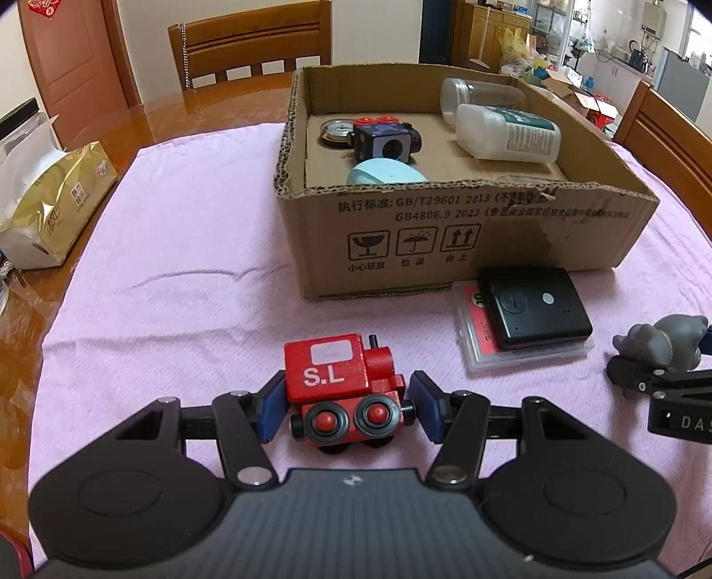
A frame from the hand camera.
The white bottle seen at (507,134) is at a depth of 0.222 m.
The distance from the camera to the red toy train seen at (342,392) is 0.128 m.
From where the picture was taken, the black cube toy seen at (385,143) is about 0.218 m away.
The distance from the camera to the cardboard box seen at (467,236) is 0.160 m.
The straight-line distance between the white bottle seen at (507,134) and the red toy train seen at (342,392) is 0.233 m.
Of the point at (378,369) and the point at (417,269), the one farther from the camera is the point at (417,269).
